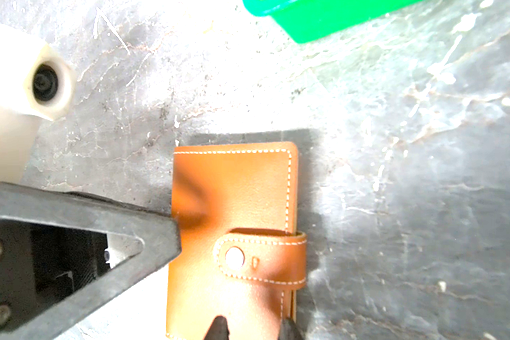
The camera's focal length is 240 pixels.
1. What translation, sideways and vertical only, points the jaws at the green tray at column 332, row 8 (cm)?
right: 3.4 cm / up: 10.7 cm
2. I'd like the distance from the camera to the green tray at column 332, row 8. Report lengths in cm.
around 9.6 cm
